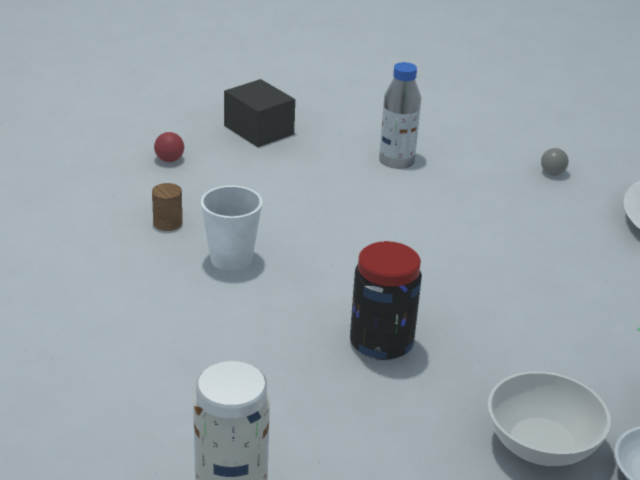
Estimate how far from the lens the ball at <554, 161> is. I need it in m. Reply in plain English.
Around 1.49 meters.
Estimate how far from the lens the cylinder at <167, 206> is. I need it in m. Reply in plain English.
Around 1.34 meters.
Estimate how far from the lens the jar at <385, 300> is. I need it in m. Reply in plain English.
Around 1.13 meters.
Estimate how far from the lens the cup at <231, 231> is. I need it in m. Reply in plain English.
Around 1.26 meters.
